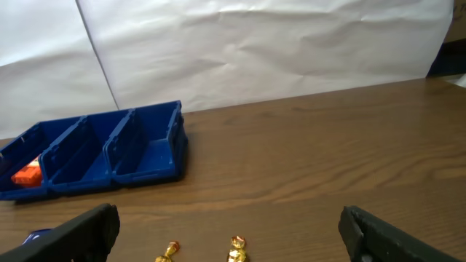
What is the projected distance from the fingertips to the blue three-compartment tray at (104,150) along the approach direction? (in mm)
224
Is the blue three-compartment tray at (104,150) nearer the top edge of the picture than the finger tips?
Yes.
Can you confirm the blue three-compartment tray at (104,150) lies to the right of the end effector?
No.
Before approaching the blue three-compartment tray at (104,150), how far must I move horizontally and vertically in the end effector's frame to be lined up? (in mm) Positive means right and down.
(-195, 117)
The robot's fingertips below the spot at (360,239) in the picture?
No.
